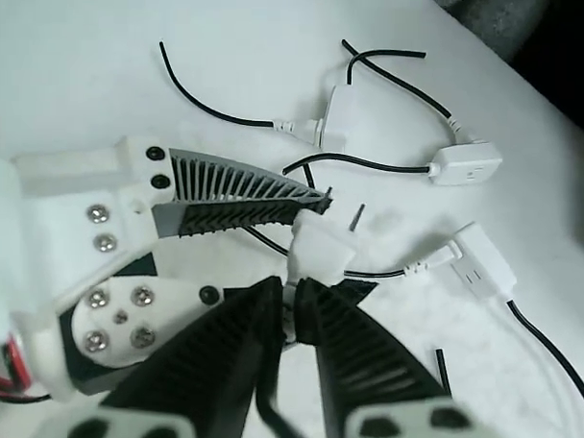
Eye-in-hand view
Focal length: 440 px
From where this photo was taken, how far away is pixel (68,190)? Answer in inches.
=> approximately 4.2 inches
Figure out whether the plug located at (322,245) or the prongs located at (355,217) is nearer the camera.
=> the plug
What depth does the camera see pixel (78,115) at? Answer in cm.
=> approximately 31.6 centimetres
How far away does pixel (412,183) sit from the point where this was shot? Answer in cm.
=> approximately 33.8 centimetres
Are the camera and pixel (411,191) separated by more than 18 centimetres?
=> yep
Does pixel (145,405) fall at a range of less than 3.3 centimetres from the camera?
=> nope
